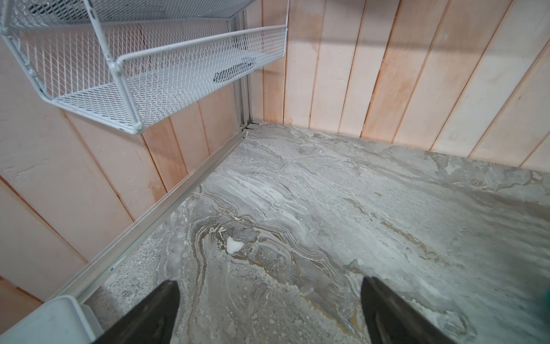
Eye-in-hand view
(1) How far apart, point to point, are pixel (316, 59) and pixel (389, 157)?
A) 230mm
B) 96mm
C) 355mm
D) 149mm
Solution: A
(2) From pixel (430, 123), how far is pixel (234, 154)?
A) 108mm
B) 250mm
C) 380mm
D) 164mm
Solution: C
(3) Say how far pixel (370, 314) is from pixel (493, 49).
A) 753mm
B) 1304mm
C) 251mm
D) 435mm
Solution: D
(4) What depth would a depth sensor at the camera report for pixel (430, 123)?
A) 771mm
B) 177mm
C) 369mm
D) 85mm
Solution: C
